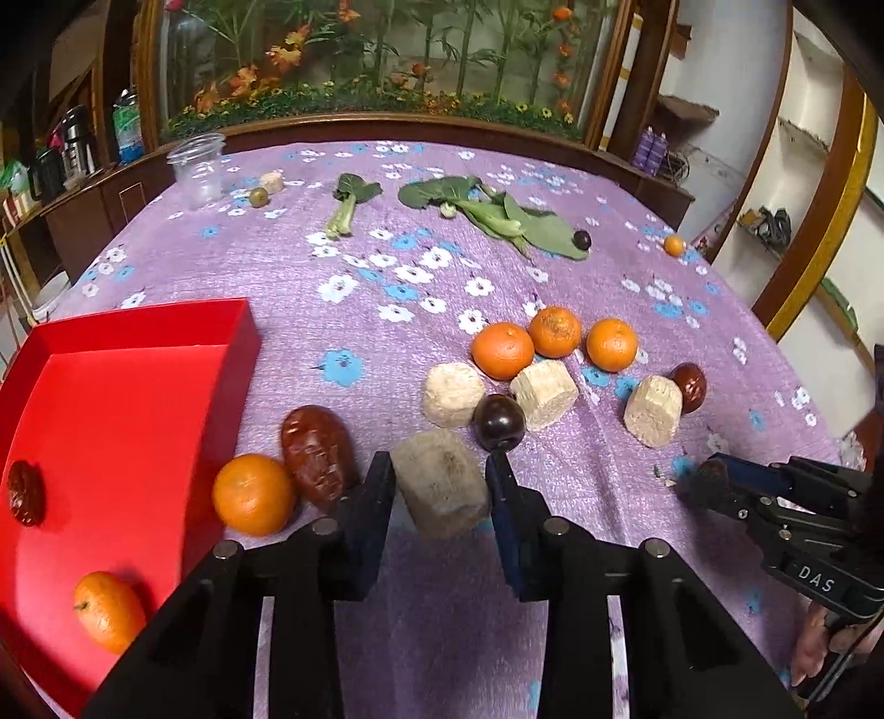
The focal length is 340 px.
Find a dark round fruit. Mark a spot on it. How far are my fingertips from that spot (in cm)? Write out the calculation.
Where the fingertips would meet: pixel (440, 461), depth ≈ 13.1 cm
Dark round fruit: pixel (498, 418), depth ≈ 14.7 cm
Ahead = object depth - fingertip depth = 14.7 - 13.1 = 1.6 cm
Right of the fingertips ≈ 2.6 cm
Down from the fingertips ≈ -1.5 cm
Straight-line distance = √(ahead² + right² + down²) = √(1.6² + 2.6² + (-1.5)²) = 3.4 cm
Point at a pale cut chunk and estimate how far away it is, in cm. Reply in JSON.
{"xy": [652, 415], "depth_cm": 16.3}
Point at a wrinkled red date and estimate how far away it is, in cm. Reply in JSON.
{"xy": [317, 448], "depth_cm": 12.3}
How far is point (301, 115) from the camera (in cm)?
87.6
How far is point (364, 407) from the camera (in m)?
0.167
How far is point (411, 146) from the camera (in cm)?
50.1
